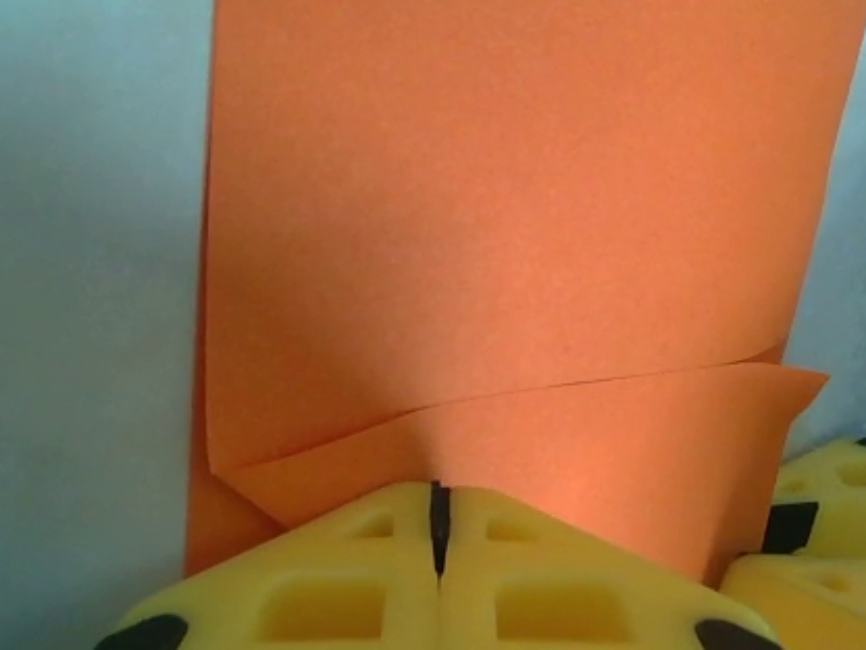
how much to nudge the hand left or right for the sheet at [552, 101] right: 0.012 m
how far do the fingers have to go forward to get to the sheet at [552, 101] 0.020 m
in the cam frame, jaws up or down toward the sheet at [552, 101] up
